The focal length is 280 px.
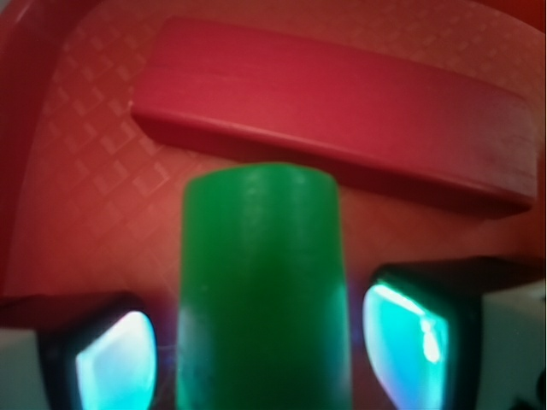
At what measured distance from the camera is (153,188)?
0.07 metres

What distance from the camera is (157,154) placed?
0.08 m

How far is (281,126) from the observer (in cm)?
6.0

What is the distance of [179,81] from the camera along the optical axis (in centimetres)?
6.3

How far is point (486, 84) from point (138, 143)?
0.09 m

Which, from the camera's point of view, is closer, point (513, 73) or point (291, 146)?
point (291, 146)

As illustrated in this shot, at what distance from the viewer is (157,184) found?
0.08 meters

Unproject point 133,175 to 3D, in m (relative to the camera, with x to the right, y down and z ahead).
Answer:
(-0.034, -0.009, 0.076)

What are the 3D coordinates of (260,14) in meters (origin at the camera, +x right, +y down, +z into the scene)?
(0.000, -0.061, 0.085)

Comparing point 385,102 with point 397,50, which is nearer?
point 385,102

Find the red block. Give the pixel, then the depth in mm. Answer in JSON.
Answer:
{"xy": [342, 145], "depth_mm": 59}

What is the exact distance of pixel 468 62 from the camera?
82 mm

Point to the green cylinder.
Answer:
(261, 290)

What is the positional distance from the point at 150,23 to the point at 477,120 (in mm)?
96

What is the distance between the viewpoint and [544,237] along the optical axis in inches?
2.77

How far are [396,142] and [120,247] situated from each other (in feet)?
0.23

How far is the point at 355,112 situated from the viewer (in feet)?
0.20
